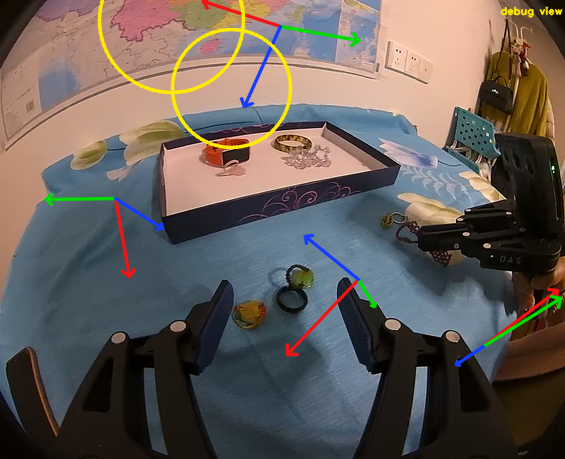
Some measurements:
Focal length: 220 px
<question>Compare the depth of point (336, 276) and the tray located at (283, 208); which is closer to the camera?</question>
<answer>point (336, 276)</answer>
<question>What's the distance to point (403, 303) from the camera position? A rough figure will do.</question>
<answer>approx. 15 centimetres</answer>
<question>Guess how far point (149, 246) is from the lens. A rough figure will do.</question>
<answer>approx. 17 centimetres</answer>
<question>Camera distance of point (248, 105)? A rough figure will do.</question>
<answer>approx. 38 centimetres</answer>
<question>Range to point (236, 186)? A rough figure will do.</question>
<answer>approx. 24 centimetres</answer>
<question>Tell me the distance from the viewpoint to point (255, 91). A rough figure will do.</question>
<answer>approx. 37 centimetres</answer>
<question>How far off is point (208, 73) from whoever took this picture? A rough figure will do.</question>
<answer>approx. 30 centimetres</answer>
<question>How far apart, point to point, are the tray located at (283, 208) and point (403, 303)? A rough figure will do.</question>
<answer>approx. 14 centimetres</answer>
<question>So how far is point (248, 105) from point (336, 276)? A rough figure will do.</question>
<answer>approx. 37 centimetres</answer>
